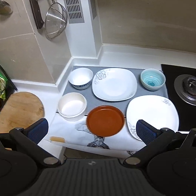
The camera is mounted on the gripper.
Looking at the brown plate at x=105, y=121, how wide is it (cm)?
=> I'd put it at 15.4 cm.
How far is the grey mat at x=147, y=91 from where the picture was taken (cm)?
=> About 62.9 cm from the camera.
From this vantage point, how far off is the dark-handled knife at x=36, y=5 (cm)?
=> The camera is 40.0 cm from the dark-handled knife at x=36, y=5.
